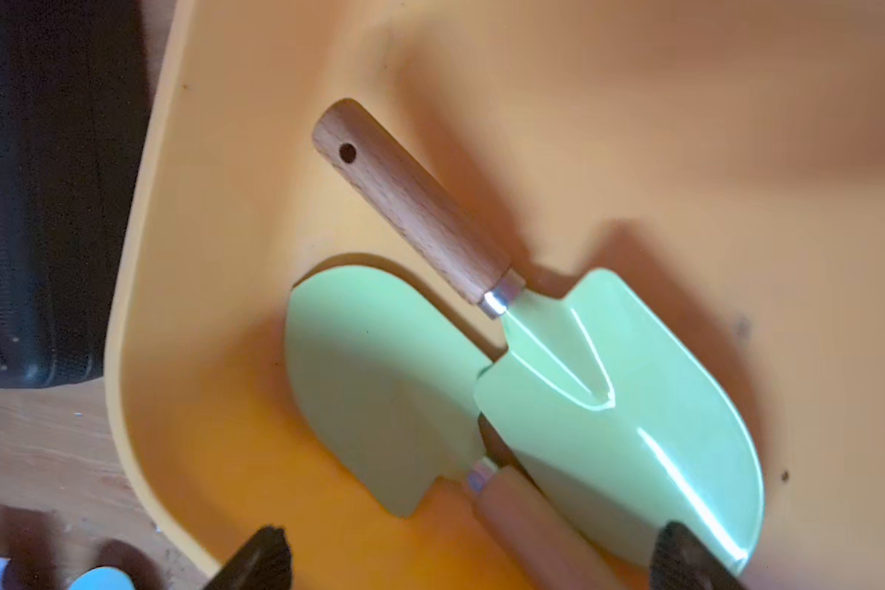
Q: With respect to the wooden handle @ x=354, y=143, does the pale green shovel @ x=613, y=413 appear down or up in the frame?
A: down
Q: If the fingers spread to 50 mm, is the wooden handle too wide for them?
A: no
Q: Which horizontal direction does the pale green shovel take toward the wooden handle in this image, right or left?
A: left
